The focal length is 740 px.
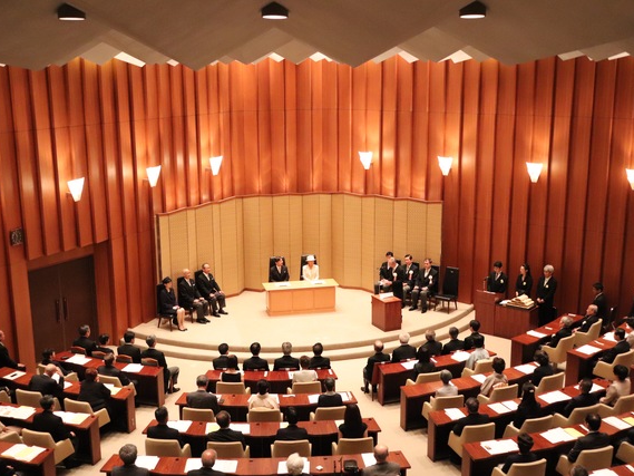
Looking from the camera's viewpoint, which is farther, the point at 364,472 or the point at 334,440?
the point at 334,440

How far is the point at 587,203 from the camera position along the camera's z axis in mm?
15293

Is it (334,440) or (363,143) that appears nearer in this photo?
(334,440)

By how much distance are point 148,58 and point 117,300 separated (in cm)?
493

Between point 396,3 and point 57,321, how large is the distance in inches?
365

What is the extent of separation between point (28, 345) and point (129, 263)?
2874 mm

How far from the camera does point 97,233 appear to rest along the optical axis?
14494mm

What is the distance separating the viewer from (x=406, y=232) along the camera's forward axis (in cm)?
1734

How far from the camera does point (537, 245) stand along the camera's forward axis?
16039 millimetres

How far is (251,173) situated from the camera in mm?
17870

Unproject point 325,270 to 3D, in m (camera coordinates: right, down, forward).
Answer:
(0.22, 0.81, 18.57)

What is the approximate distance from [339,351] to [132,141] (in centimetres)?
600

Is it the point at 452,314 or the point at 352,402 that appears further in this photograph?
the point at 452,314

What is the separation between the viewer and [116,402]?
11340 millimetres

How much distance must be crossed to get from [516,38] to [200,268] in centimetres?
889

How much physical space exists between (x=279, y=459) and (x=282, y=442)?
0.28 metres

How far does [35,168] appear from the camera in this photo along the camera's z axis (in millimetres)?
13008

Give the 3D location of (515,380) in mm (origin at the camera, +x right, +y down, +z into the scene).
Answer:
(3179, 2287, 11891)

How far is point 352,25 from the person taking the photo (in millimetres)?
10196

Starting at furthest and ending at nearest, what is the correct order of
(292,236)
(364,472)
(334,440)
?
1. (292,236)
2. (334,440)
3. (364,472)

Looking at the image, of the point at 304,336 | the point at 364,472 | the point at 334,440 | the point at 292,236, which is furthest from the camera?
the point at 292,236

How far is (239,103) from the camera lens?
17444 millimetres

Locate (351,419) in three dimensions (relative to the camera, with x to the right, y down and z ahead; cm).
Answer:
(44, 232, 944)
